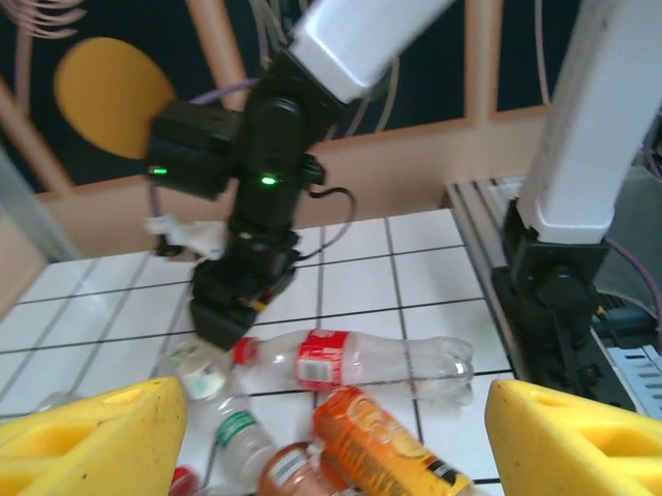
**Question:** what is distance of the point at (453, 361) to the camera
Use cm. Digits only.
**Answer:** 37.9

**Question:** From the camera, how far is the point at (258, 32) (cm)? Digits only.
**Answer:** 54.9

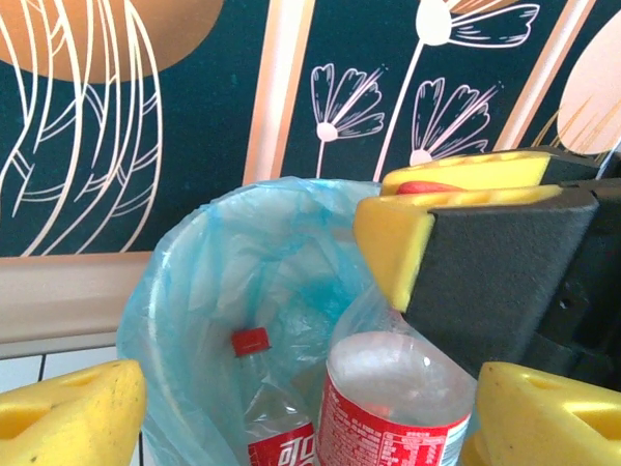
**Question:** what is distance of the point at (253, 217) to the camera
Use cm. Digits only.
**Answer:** 28.6

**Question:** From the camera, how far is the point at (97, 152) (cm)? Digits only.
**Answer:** 39.6

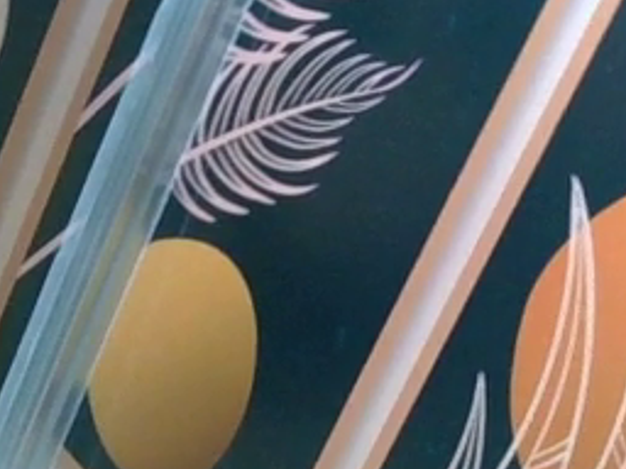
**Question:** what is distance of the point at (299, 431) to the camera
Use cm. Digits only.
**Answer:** 60.8

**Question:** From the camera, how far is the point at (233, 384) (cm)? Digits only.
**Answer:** 65.0

